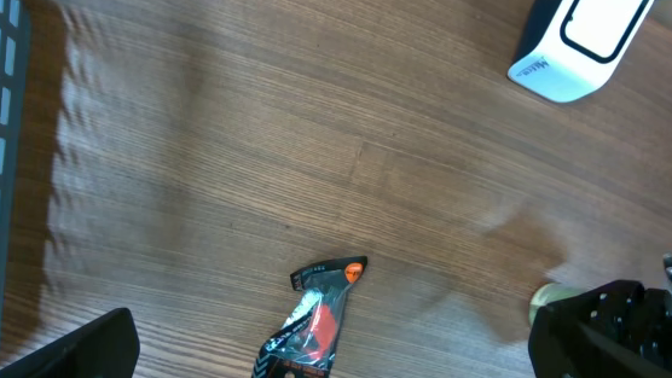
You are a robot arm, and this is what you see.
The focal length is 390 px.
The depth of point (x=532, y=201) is 44.3cm.
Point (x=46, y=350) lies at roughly 7.1cm from the camera.
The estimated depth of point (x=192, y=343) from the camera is 35.2cm.
